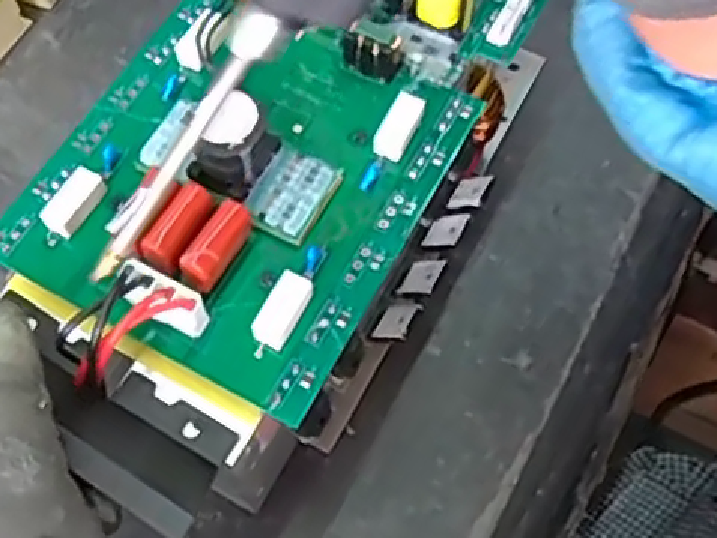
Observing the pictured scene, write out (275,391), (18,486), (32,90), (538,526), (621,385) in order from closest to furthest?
(18,486)
(275,391)
(538,526)
(621,385)
(32,90)

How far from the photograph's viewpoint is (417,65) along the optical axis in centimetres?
32.8

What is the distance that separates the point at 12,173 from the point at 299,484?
21.0 centimetres

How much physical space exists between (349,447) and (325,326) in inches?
3.96

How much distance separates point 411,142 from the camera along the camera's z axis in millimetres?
311

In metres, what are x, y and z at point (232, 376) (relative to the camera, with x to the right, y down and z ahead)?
(-0.039, 0.033, 0.273)

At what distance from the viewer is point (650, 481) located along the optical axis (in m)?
0.538

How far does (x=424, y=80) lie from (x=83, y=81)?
20.9cm

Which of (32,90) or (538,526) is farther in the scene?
(32,90)

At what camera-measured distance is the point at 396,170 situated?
0.309 metres

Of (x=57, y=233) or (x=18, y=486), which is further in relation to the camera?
(x=57, y=233)

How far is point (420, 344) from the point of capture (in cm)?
38.7

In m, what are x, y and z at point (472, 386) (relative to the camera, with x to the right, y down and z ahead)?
(0.047, 0.049, 0.377)

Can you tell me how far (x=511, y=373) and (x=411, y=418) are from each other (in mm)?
47

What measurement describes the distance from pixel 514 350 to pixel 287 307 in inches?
5.48

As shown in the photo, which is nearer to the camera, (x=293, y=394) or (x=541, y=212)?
(x=293, y=394)

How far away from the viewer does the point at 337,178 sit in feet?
0.985

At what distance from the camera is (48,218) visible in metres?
0.292

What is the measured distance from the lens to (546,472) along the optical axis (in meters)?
0.363

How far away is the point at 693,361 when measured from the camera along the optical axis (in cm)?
105.6

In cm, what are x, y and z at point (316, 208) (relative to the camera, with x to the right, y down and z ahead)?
(-1.4, -2.1, 29.5)

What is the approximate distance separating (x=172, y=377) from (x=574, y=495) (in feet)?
0.592

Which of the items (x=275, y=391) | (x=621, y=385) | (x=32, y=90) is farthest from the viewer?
(x=32, y=90)
